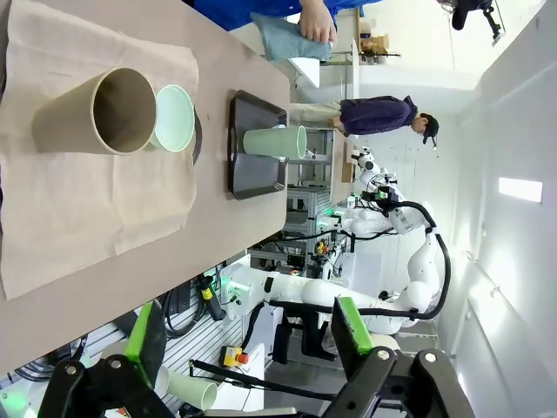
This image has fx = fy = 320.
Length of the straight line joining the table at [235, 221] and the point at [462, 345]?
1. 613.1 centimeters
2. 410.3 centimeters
2

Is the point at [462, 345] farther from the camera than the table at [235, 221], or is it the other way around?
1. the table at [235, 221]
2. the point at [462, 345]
2

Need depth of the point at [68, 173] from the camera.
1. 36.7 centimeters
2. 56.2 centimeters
1

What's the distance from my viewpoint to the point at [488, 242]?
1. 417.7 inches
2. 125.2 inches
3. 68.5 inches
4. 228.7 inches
2

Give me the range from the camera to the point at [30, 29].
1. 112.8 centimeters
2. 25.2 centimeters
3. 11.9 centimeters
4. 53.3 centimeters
2

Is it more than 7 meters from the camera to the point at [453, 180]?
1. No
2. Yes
1

